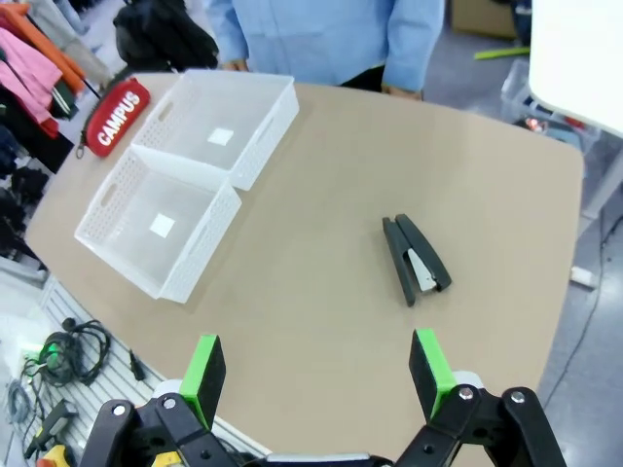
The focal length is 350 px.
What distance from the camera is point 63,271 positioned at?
2.171ft

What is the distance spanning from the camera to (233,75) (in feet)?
2.07

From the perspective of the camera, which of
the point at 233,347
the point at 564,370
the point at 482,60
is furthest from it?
the point at 482,60

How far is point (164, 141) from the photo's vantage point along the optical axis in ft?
2.28

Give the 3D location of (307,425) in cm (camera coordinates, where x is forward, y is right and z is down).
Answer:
(41.1, -0.6, 23.8)

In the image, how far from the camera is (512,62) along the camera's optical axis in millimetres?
1660

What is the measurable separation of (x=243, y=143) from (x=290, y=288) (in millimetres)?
301

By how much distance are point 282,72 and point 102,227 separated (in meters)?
0.50

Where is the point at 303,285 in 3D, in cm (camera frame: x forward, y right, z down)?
(49.4, -1.2, 6.4)

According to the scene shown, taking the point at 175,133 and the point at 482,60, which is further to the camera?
the point at 482,60

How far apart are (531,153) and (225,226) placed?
0.51 metres

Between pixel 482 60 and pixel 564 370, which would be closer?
pixel 564 370

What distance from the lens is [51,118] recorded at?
1472 mm

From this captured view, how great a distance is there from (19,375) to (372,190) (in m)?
0.98

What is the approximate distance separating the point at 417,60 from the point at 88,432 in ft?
3.51

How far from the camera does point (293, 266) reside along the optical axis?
0.51 meters

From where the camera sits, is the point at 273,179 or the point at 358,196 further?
the point at 273,179

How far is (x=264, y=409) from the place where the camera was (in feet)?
1.43

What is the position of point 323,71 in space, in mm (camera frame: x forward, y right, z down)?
(670, 24, -345)

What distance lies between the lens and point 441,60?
5.922 feet

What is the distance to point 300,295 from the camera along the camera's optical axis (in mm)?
489

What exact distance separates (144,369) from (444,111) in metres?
0.77

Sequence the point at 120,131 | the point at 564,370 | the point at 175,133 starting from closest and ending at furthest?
the point at 175,133 → the point at 120,131 → the point at 564,370
